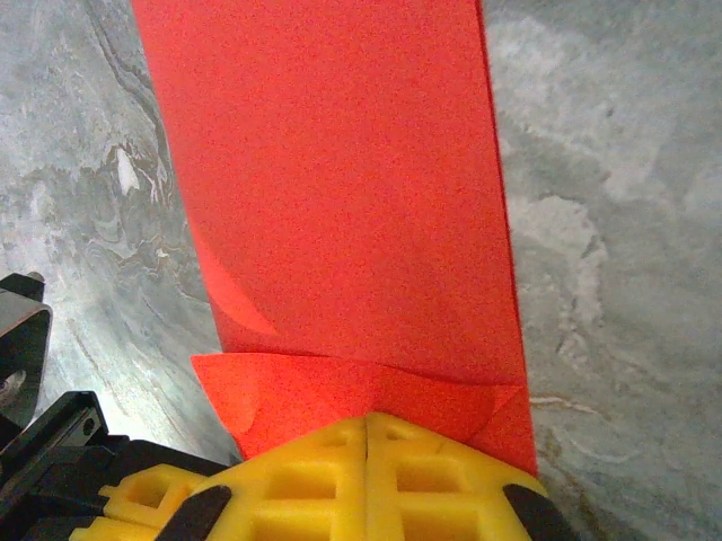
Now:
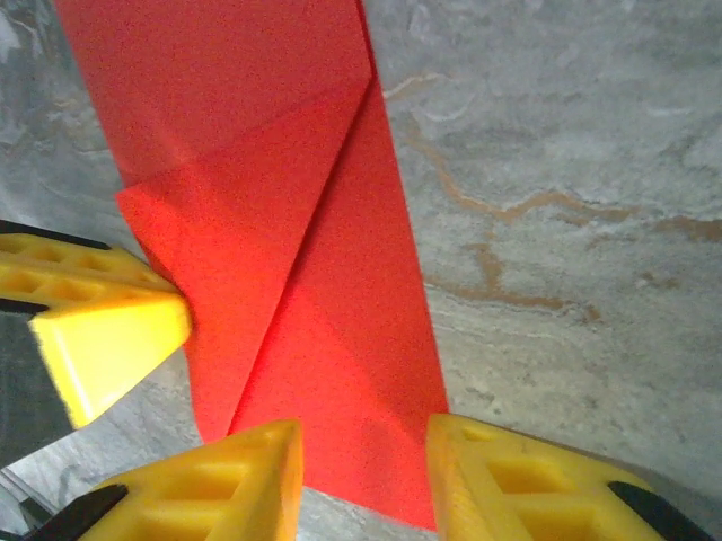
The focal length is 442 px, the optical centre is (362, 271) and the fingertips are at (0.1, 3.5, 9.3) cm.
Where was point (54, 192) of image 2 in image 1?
[155, 312]
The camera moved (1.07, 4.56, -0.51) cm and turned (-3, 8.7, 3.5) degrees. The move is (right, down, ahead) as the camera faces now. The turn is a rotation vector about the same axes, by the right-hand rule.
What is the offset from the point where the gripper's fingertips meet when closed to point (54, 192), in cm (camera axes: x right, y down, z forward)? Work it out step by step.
Same point in image 1: (155, 312)
Lens distortion: small
With the camera's turn undone = (155, 312) rotated by (3, -8.7, -3.5) degrees = (70, 307)
Shift in y = 307 − 192 = 115 px
Pixels from centre = 307 − 271 = 36 px
Depth = (focal length × move down − pixels from centre × move ahead) / shift = (442 × 4.56 − 36 × (-0.51)) / 115 = (2015.52 − (-18.36)) / 115 = 2033.88 / 115 = 17.7 cm
Right of the camera ≈ -12.5 cm
Down from the camera ≈ -3.2 cm
Offset = (right, down, depth) − fingertips = (-12.5, -3.2, 17.7) − (0.1, 3.5, 9.3) = (-12.6, -6.7, 8.4) cm
Between the fingers? no
